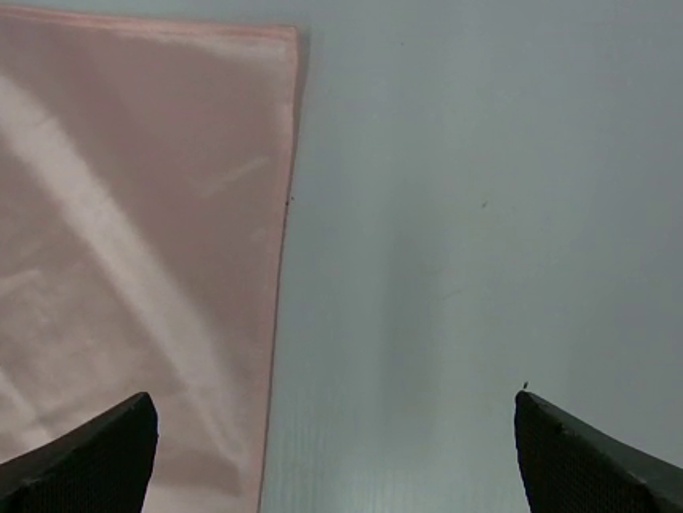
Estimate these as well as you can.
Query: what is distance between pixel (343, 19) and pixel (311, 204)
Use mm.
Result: About 105 mm.
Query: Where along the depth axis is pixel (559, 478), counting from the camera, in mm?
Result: About 114 mm.
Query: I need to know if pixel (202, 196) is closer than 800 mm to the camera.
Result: Yep.
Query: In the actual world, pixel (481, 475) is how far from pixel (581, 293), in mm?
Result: About 108 mm.
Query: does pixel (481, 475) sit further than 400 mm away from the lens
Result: Nope.
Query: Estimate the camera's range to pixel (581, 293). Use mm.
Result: About 326 mm.
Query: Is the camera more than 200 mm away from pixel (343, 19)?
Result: Yep.
